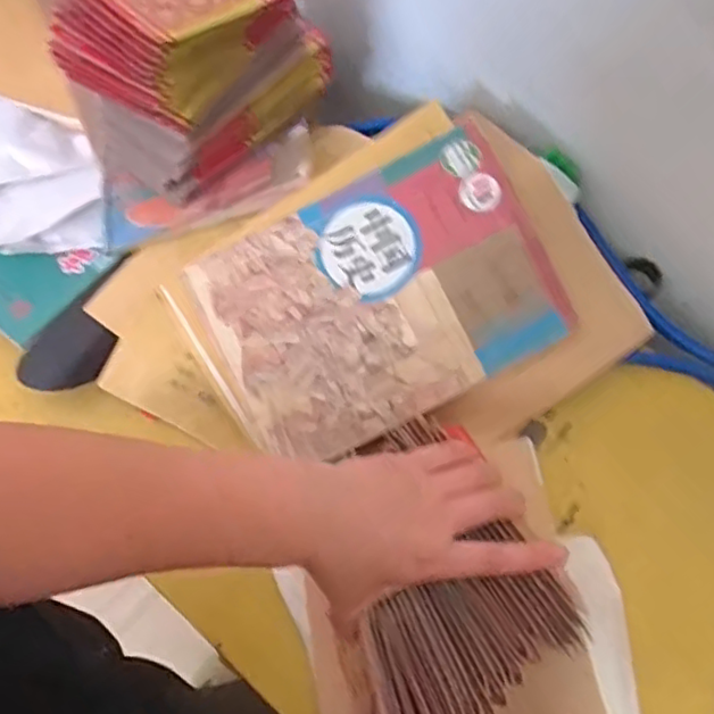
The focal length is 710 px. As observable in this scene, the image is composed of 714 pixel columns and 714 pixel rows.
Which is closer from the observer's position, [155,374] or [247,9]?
[247,9]

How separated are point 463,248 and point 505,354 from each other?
0.086m

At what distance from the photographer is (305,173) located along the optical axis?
56.3 centimetres

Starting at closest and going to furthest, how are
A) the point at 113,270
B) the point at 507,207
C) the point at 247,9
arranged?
the point at 247,9
the point at 507,207
the point at 113,270

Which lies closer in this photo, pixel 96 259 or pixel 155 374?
pixel 155 374

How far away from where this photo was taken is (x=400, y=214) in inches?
21.66

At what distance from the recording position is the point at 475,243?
538mm

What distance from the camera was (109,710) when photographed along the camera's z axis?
49.2cm

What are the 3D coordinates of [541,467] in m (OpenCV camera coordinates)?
(0.143, 0.086, 0.548)

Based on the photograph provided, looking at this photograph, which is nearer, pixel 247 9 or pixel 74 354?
pixel 247 9

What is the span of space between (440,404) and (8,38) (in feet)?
1.661

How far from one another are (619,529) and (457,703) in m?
0.201

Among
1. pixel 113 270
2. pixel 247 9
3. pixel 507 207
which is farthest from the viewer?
pixel 113 270

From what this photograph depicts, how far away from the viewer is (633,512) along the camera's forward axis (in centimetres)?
54.2

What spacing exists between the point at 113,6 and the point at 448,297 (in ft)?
0.984

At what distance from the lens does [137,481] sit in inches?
11.83

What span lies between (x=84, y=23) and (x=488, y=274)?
32.8 centimetres

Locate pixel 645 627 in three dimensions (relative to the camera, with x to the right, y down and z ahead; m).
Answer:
(0.207, 0.194, 0.509)

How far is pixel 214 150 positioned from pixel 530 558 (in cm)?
39.1

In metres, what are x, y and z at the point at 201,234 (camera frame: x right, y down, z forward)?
(-0.127, -0.100, 0.581)

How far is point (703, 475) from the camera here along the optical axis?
0.544m

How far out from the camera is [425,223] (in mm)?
545

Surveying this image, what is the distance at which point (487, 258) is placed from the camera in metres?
0.536
